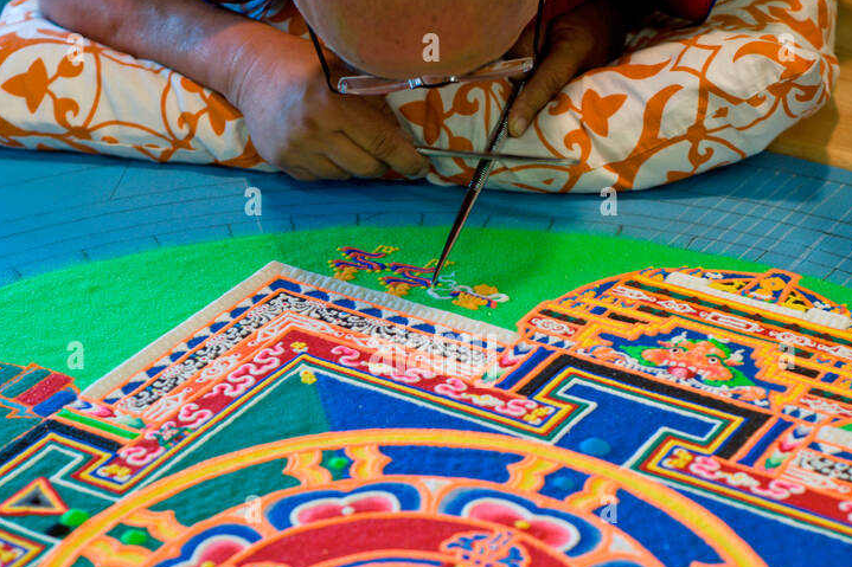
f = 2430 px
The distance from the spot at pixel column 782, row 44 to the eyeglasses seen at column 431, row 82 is 0.36 metres.
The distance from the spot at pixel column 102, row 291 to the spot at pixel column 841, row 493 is 0.52 metres.
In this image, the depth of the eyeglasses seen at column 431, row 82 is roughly 1.48 metres.
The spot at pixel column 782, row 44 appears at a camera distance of 1.73 metres.
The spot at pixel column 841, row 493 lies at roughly 1.39 metres from the camera.
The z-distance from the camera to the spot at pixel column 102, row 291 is 1.61 metres.
